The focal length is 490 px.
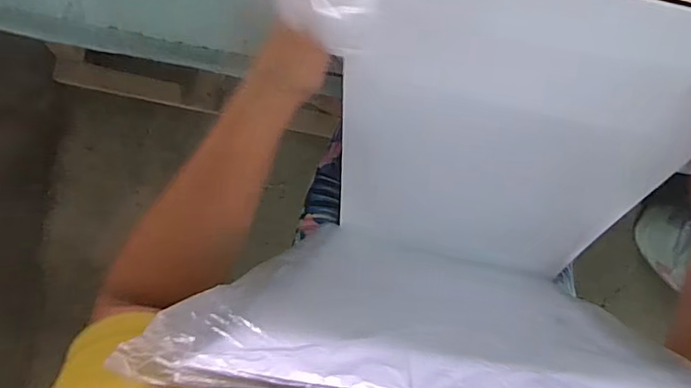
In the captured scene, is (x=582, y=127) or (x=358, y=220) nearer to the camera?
(x=582, y=127)

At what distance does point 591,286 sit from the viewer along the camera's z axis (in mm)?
1261

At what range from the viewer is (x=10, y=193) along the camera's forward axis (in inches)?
59.18

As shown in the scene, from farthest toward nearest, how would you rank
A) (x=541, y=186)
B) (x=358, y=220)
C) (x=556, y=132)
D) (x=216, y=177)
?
(x=358, y=220), (x=541, y=186), (x=556, y=132), (x=216, y=177)

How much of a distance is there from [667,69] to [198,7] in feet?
1.24

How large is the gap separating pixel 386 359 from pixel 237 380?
67 millimetres

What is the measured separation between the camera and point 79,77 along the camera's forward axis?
1115 mm

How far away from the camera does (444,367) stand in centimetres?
23.5

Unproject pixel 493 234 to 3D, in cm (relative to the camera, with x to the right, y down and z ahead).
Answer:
(15.5, 4.2, 49.1)

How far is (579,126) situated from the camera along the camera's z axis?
14.78 inches

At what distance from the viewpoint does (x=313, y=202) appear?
23.90 inches

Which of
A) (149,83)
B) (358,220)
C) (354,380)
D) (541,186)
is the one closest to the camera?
(354,380)

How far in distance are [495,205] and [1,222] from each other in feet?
4.95

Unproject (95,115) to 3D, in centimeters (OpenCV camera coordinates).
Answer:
(-60.4, -19.5, 135.3)

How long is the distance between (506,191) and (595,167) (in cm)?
8.9

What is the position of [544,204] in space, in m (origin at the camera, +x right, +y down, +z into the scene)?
(0.190, 0.010, 0.443)

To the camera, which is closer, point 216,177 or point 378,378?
point 378,378

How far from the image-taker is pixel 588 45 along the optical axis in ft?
1.14

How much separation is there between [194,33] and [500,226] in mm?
330

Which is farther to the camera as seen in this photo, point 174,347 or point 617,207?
point 617,207

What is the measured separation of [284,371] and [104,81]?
3.537ft

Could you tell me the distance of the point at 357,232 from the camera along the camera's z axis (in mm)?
507

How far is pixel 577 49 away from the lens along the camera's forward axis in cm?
35.2
